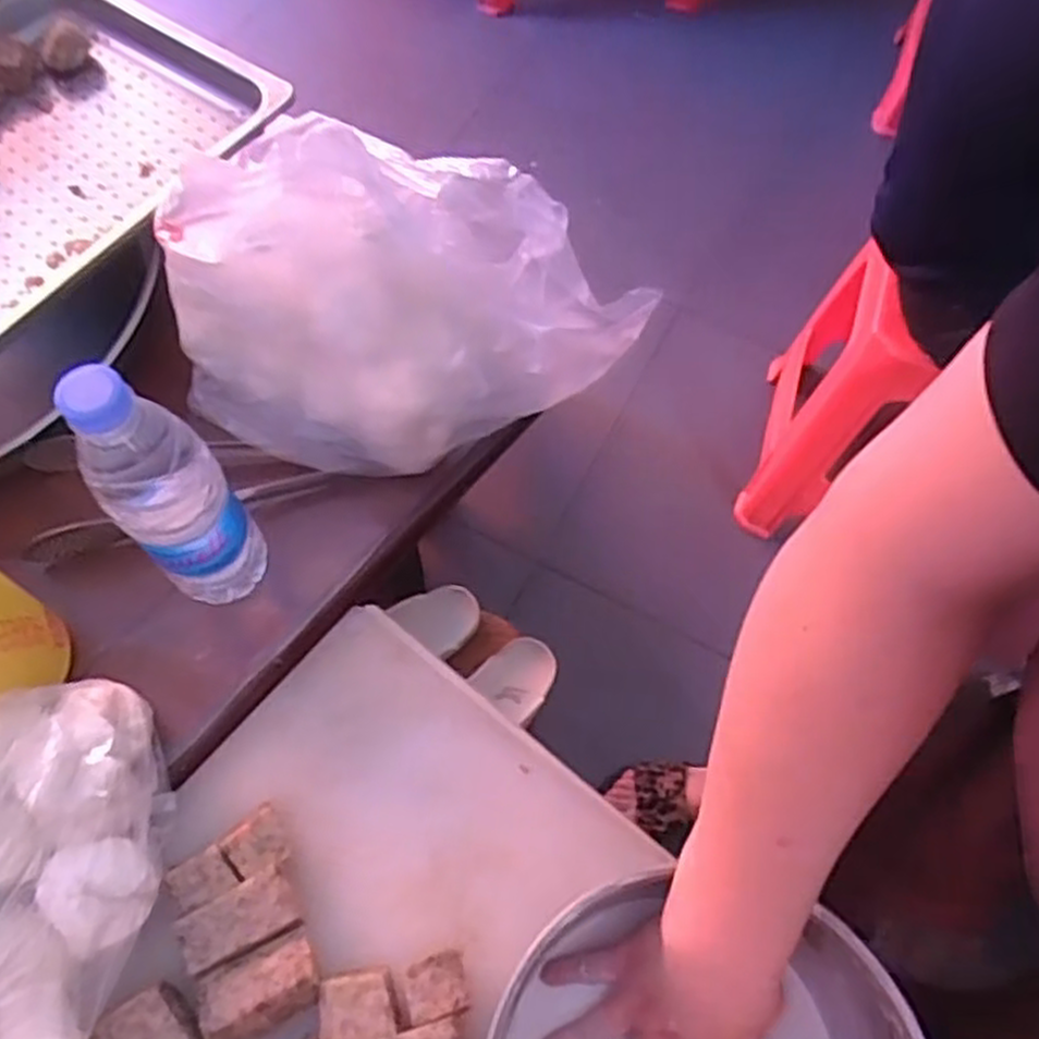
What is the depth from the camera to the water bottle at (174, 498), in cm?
51.6
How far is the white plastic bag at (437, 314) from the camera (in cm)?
54.3
